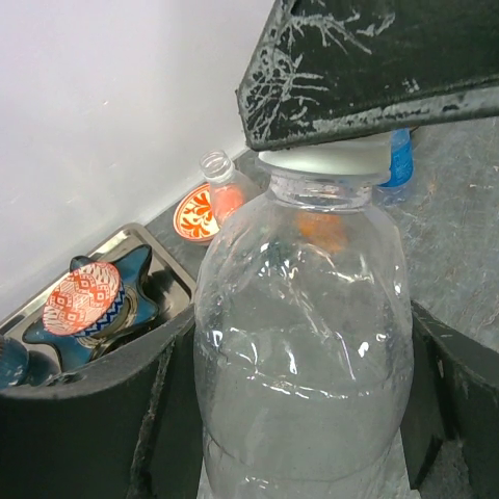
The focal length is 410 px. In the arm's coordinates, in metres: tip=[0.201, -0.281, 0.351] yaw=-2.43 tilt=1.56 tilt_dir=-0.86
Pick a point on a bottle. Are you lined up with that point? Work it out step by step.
Bottle: at (304, 363)
Where the gripper would land if lowered vertically: (391, 475)
Error right in the image ≈ 0.010 m, after correcting for the viewing angle (in raw pixels, the point is left of the landing spot)
Error up in the image ≈ -0.045 m, after correcting for the viewing angle (in raw pixels, the point is above the landing spot)
Image right, in the arm's axes = (cos(yaw), sin(yaw)) = (cos(-2.43), sin(-2.43)) = (-0.757, -0.653)
Image up, in the arm's axes = (-sin(yaw), cos(yaw)) = (0.653, -0.757)
Move = error right × image right + error up × image up = 0.010 × (-0.757, -0.653) + (-0.045) × (0.653, -0.757) = (-0.037, 0.028) m
Target = tip + move = (0.201, -0.281) + (-0.037, 0.028) = (0.164, -0.253) m
Length of the move = √((-0.037)² + 0.028²) = 0.046 m
Lined up (within 0.02 m)? 0.046 ≥ 0.02, so no
